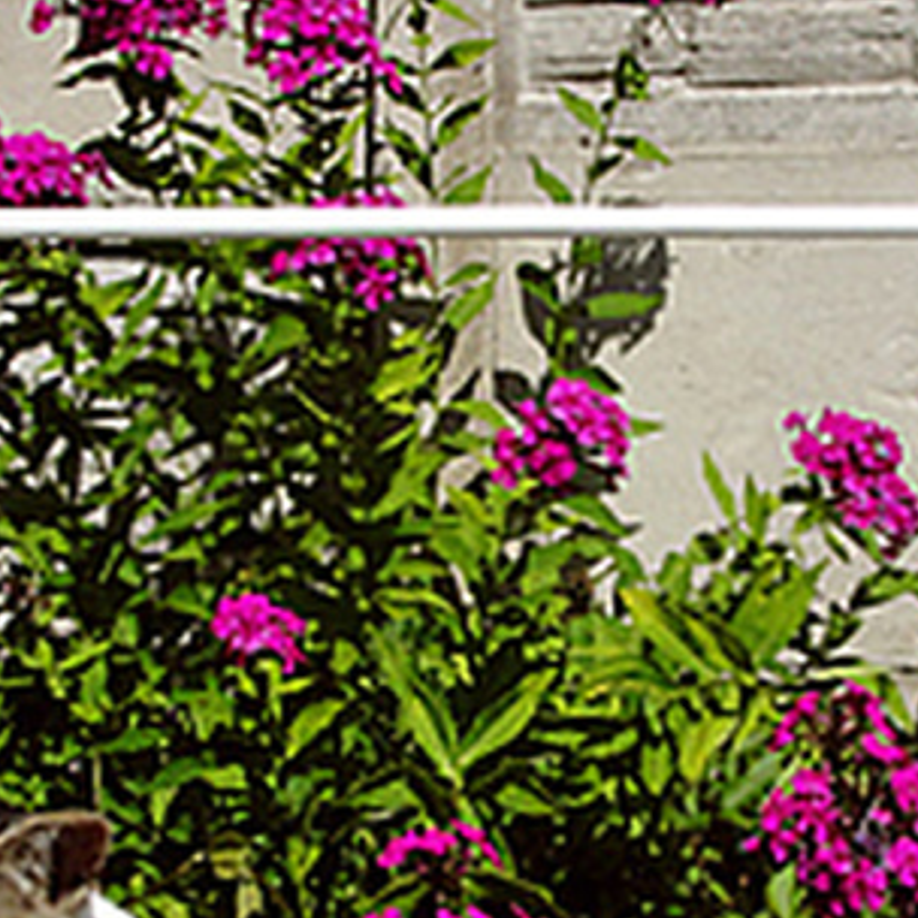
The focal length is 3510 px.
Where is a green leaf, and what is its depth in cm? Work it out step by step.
Location: (418, 708)
Endpoints: (378, 635), (457, 783)
Apparent span = sqrt((457 - 378)**2 + (783 - 635)**2) = 168 px
True span ~ 7.7 cm
Distance from the camera = focal length * true span / apparent span = 3510 * 7.7 / 168 = 160.9 cm
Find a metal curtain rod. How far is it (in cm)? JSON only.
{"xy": [391, 218], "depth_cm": 116.8}
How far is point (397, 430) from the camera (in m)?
1.709
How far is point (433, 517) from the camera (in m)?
1.694
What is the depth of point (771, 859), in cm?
161.7
